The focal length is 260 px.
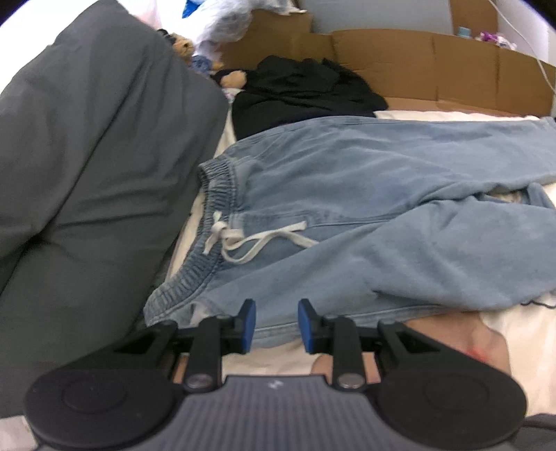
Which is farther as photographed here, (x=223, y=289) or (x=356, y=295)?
(x=223, y=289)

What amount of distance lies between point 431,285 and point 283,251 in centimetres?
18.4

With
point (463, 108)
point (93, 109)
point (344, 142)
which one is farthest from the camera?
point (463, 108)

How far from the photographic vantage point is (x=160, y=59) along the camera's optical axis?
34.3 centimetres

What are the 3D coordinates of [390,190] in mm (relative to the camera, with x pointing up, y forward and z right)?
(70, 333, 164)

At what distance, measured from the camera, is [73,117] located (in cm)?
23.2

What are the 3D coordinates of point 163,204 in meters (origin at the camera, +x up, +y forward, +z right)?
(0.056, 0.376, -0.179)

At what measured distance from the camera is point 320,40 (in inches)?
20.90

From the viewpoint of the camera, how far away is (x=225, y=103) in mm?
479

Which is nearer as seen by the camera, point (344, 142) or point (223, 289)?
point (223, 289)

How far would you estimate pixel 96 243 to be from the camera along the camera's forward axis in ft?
0.901

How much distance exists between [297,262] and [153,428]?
0.888 ft

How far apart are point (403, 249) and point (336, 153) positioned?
8.06 inches

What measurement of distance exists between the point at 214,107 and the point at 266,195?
0.733 ft

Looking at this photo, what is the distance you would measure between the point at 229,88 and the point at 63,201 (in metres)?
0.501

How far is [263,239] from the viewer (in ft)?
1.075

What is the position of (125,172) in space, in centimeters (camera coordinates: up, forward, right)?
(9.8, 31.4, -21.7)

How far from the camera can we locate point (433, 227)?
0.273m

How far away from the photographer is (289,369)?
0.245 m

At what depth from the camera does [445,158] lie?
1.220 feet

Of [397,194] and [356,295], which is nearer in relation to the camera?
[356,295]

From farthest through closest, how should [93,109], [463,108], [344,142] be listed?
[463,108]
[344,142]
[93,109]
